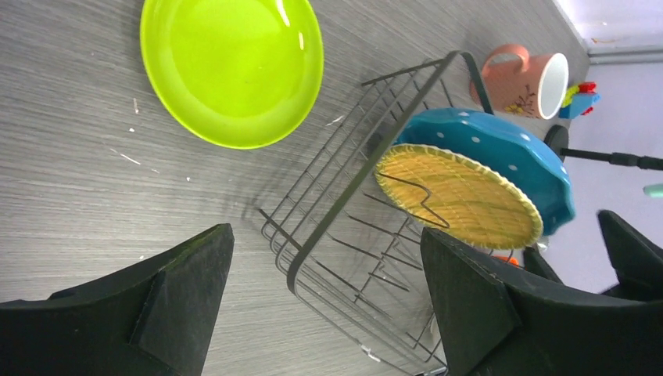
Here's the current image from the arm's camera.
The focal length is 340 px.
In camera coordinates, the woven plate at pixel (486,209) has a depth of 0.345 metres.
Relative to my fingers, the lime green plate at pixel (233,55) is on my left.
The blue plate at pixel (468,132) lies to the gripper's right.
The horizontal offset in the image from the tool tip to the woven plate at pixel (486,209) is 0.163 metres right.
Depth-wise, along the approach, the blue plate at pixel (468,132) lies in front of the fingers by 0.146 metres.
